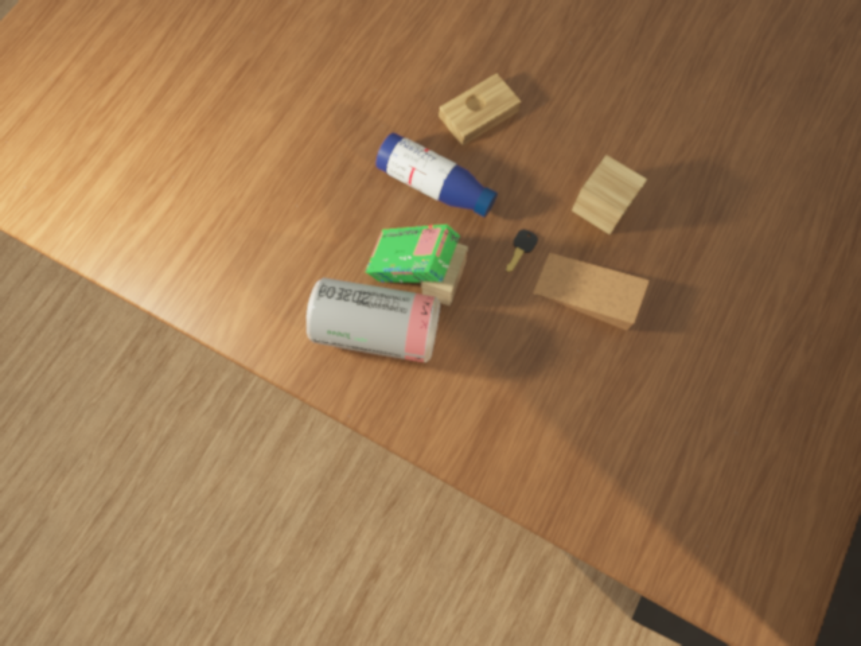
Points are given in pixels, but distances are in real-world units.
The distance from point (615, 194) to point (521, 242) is 108 mm.
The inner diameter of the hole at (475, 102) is 23 mm.
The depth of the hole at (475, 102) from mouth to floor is 9 mm.
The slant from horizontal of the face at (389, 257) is 41°.
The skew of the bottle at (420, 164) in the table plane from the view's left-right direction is 30°.
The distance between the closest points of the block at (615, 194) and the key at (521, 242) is 52 mm.
